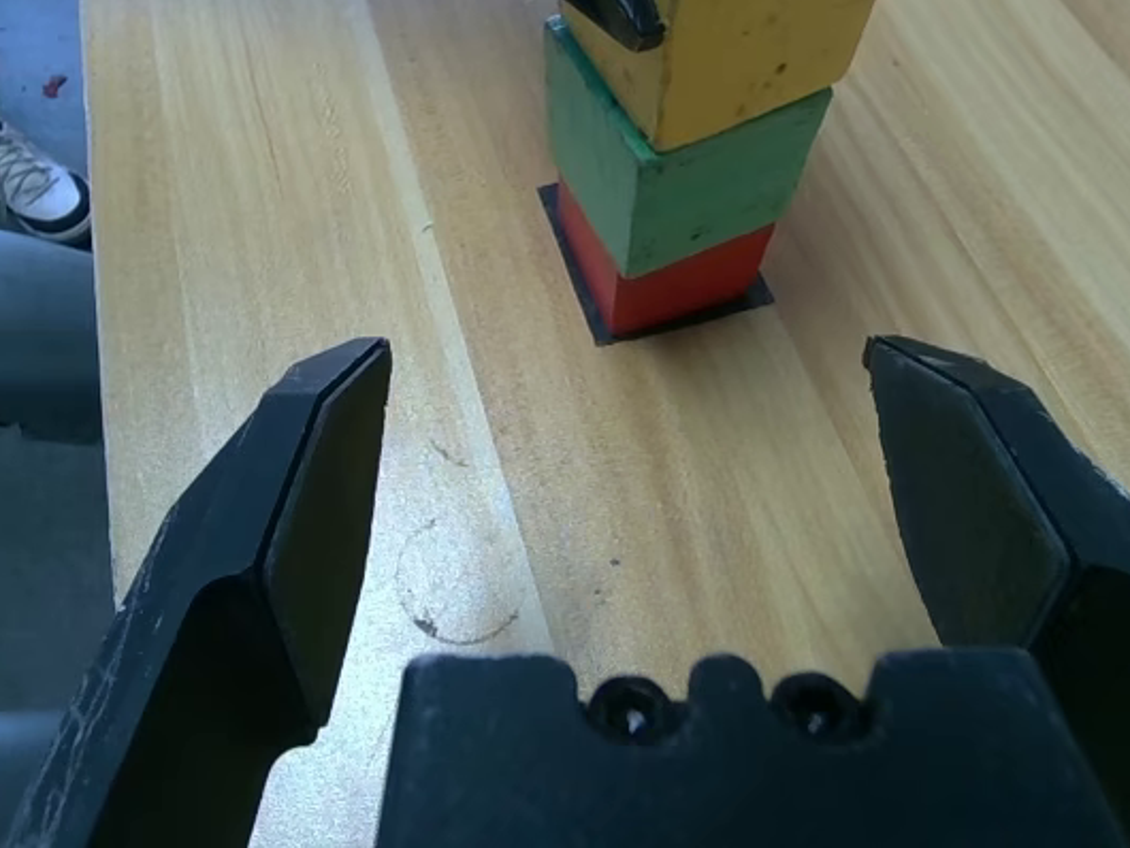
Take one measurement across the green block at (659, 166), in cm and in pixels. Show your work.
True size ≈ 5.7 cm
Edges: (548, 136), (789, 201)
Size in pixels = √((789 - 548)² + (201 - 136)²) = 250 px
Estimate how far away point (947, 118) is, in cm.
24.6
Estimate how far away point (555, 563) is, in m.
0.19
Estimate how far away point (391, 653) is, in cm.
17.7
